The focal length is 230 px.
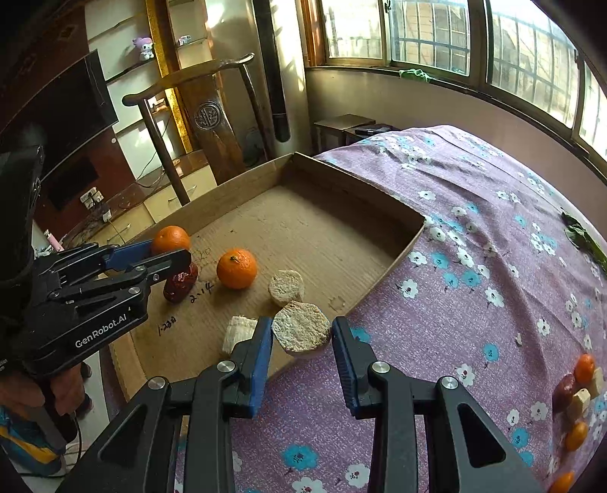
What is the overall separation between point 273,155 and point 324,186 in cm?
64.5

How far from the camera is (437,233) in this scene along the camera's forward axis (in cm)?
23.2

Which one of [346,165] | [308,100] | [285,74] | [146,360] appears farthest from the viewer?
[308,100]

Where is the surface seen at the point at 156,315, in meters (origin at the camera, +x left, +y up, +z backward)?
(0.144, -0.053, -0.197)

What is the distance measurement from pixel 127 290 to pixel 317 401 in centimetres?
14.4

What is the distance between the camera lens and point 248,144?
71.60 inches

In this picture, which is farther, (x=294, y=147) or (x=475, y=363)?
(x=294, y=147)

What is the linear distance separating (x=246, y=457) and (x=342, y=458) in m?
0.069

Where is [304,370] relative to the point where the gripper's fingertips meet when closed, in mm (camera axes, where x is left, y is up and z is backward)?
(-2, -47, -37)

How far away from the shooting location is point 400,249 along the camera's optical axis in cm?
22.8

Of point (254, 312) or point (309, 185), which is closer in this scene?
point (254, 312)

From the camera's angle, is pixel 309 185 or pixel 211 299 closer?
pixel 211 299

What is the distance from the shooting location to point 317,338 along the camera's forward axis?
0.365ft

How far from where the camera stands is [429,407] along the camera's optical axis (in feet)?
0.203

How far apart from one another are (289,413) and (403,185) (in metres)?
0.324

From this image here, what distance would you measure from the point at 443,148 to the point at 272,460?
0.587 metres

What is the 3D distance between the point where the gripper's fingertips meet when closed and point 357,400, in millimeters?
66

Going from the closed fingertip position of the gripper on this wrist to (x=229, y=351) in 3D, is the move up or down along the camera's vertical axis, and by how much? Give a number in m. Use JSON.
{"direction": "down", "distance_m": 0.027}

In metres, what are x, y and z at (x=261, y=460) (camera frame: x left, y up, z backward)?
(0.027, -0.143, -0.121)

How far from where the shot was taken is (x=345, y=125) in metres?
1.299

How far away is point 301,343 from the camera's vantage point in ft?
0.361

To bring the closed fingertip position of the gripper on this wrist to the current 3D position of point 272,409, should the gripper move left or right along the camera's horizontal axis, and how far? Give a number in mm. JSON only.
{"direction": "left", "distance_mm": 21}

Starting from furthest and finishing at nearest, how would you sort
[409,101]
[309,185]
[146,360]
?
1. [409,101]
2. [309,185]
3. [146,360]

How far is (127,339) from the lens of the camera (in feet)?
0.572

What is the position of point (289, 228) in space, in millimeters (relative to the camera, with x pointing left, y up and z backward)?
(12, 37, -256)

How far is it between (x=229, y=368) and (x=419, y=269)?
20.4 centimetres

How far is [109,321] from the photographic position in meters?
0.081
